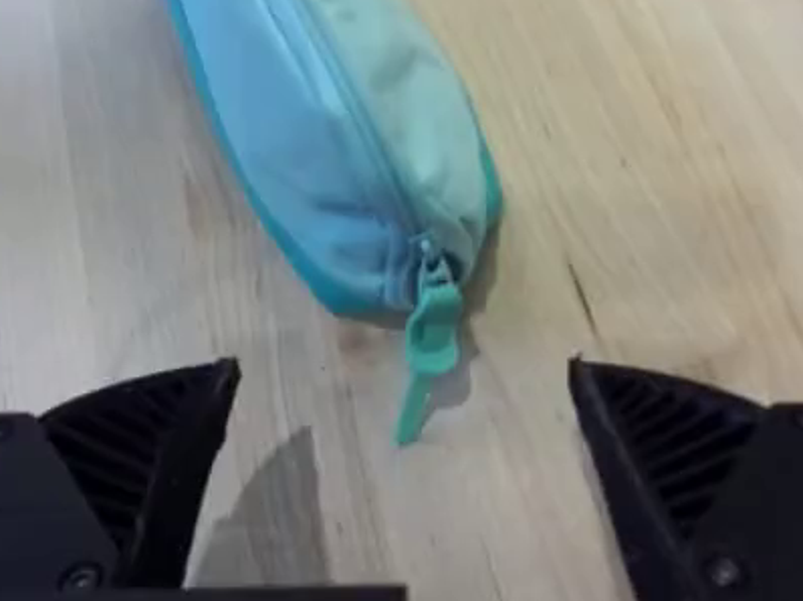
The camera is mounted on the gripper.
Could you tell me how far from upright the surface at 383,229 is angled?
About 25 degrees
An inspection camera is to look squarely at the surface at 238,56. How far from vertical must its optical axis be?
About 64 degrees
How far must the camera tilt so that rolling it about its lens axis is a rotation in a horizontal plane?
About 22 degrees
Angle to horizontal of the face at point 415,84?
About 50 degrees
